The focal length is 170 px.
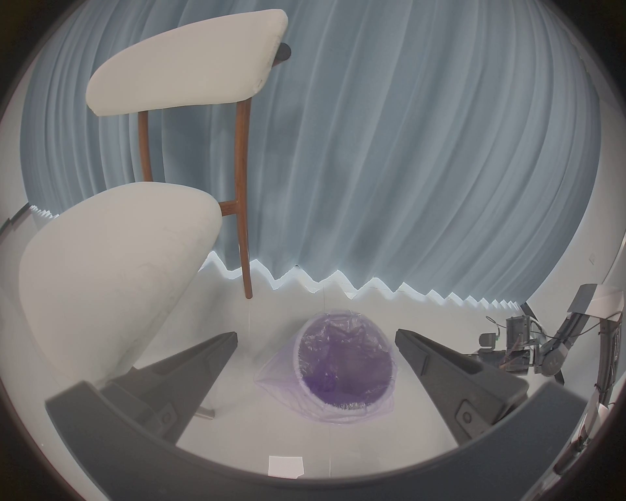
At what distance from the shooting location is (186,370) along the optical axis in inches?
1.73

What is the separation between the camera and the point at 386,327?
0.659 m

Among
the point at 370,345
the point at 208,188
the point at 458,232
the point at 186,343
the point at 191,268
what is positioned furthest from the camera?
the point at 458,232

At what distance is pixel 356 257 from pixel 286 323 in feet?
1.306

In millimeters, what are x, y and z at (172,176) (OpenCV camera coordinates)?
(-452, -239, 417)

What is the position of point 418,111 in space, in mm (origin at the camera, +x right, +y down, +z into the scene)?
(324, -428, 367)

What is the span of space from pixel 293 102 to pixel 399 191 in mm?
414

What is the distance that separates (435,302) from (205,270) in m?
1.246

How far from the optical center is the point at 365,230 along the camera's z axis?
65.6cm

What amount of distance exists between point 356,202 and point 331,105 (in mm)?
307

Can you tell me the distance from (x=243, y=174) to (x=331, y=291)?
23.92 inches

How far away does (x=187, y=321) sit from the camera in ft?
1.599

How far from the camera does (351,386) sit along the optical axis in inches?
13.82

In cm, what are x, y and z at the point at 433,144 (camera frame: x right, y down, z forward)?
(34.7, -30.5, 36.9)

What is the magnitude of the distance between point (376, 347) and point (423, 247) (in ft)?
1.630

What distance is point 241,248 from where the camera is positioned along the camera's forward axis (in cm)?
47.1

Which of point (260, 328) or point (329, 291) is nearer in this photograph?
point (260, 328)

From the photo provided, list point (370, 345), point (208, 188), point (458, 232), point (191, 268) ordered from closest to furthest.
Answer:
point (191, 268) → point (370, 345) → point (208, 188) → point (458, 232)

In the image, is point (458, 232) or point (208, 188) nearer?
point (208, 188)

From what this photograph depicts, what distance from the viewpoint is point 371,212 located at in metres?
0.612

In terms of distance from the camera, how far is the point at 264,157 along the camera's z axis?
501 mm

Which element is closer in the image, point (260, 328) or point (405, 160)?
point (405, 160)

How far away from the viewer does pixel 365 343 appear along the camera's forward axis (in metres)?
0.341
